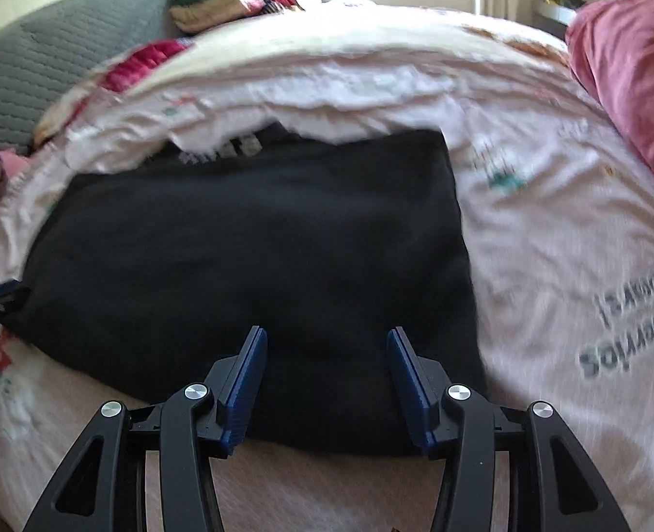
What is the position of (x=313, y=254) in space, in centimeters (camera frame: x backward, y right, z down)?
(-15.2, -0.7, -0.6)

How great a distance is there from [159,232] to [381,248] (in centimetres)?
15.1

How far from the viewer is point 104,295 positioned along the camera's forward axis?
15.2 cm

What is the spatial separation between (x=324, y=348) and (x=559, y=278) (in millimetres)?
149

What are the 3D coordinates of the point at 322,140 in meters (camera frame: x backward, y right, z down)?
(-0.247, -0.004, -0.111)

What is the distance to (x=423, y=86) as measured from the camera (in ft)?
1.054

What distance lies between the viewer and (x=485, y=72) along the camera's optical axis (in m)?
0.351

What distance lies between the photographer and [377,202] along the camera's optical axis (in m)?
0.175

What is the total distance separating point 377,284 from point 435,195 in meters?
0.072

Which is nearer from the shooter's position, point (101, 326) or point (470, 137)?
point (101, 326)

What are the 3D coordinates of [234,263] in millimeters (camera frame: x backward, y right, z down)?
(-156, -50, -1)

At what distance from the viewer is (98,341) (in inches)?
5.28

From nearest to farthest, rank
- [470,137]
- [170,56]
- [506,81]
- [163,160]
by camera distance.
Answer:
[470,137], [163,160], [506,81], [170,56]

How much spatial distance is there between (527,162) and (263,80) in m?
0.399

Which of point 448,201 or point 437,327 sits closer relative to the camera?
point 437,327

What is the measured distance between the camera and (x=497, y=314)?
0.446 feet

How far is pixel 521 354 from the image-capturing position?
12.0 cm

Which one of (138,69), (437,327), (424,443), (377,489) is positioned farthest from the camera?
(138,69)

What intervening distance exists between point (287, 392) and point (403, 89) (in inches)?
14.15

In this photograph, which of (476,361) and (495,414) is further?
(476,361)

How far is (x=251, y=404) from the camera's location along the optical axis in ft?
0.302

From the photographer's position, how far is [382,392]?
11.1cm

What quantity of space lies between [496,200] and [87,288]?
299 mm
